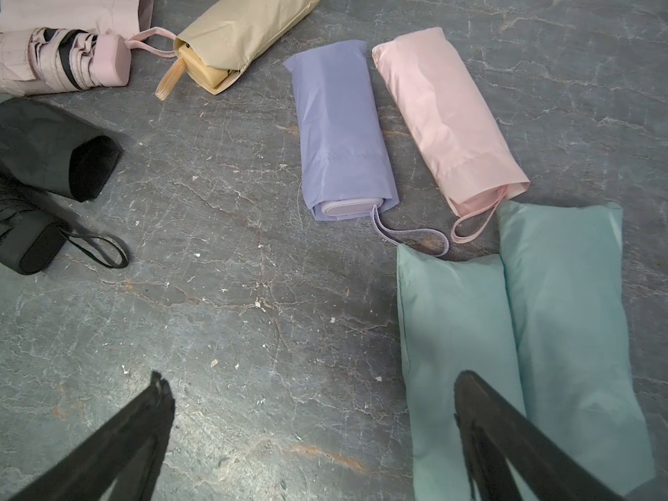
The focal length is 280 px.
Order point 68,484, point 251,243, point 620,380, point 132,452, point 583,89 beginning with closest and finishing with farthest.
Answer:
point 68,484, point 132,452, point 620,380, point 251,243, point 583,89

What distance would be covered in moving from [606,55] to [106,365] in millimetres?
561

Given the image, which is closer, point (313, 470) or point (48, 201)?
point (313, 470)

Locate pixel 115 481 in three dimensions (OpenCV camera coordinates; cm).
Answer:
(-5.2, 5.1, 6.3)

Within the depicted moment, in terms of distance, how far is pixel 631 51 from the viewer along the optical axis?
1.043 feet

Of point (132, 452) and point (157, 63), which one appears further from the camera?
point (157, 63)

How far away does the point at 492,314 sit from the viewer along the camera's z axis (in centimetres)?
20.2

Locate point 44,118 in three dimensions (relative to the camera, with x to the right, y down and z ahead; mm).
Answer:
(-324, -137, 279)

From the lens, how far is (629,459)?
172mm

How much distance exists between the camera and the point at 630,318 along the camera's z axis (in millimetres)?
240

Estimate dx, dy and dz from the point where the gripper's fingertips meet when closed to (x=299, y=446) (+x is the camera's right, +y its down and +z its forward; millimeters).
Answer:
(-18, 86, 112)

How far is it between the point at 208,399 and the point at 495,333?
0.214 m

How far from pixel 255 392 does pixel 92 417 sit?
13.2 cm

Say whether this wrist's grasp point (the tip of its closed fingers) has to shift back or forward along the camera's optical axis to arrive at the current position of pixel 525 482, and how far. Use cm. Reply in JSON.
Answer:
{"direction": "back", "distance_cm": 3.0}

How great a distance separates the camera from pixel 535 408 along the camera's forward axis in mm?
191

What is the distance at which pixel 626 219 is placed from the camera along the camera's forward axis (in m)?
0.264

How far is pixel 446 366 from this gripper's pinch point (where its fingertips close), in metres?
0.125

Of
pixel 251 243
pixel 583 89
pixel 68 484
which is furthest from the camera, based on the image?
pixel 583 89

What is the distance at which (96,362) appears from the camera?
22.0cm

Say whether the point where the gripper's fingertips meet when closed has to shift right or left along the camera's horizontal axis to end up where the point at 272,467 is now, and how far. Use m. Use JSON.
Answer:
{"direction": "left", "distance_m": 0.037}

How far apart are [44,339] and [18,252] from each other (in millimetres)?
74

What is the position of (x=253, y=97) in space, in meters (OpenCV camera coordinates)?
(-0.091, -0.158, 0.300)

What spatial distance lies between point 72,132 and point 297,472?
0.355m

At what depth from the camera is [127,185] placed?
0.268 meters

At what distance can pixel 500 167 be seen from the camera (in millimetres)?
229

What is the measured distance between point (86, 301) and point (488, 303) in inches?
12.98

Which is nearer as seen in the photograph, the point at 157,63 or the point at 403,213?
the point at 403,213
